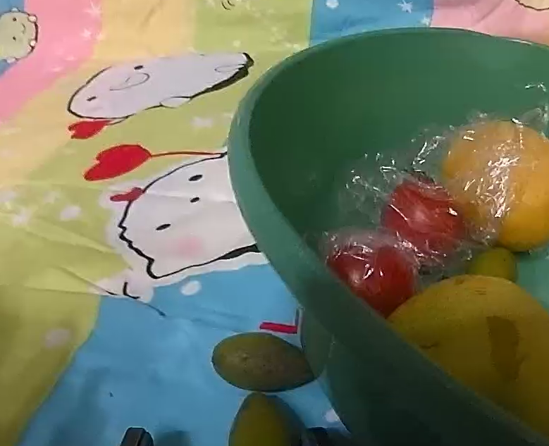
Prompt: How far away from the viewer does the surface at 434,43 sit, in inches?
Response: The camera is separated from the surface at 434,43 by 6.9 in.

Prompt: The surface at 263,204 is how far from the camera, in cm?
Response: The surface at 263,204 is at a depth of 7.8 cm.

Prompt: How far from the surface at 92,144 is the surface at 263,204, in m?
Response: In the real scene, the surface at 263,204 and the surface at 92,144 are separated by 0.243 m, point to point.

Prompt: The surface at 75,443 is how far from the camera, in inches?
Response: The camera sees the surface at 75,443 at a depth of 4.6 in.

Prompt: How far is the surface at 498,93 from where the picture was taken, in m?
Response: The camera is separated from the surface at 498,93 by 0.182 m.

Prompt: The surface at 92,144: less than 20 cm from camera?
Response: No.

